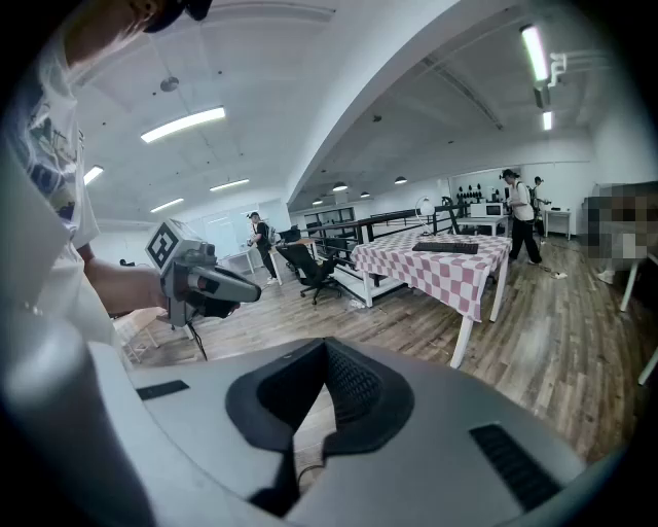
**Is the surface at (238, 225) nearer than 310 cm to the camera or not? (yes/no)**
No.

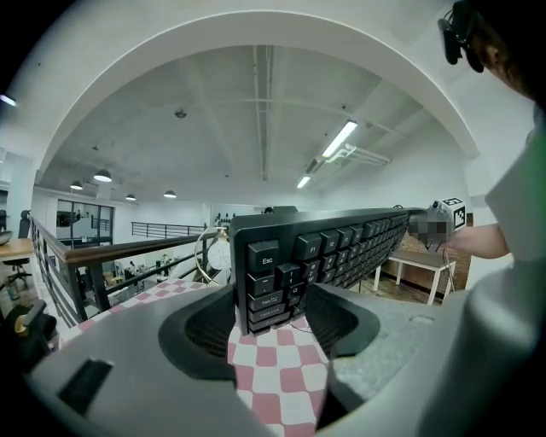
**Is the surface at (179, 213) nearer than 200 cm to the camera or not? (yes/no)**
No.

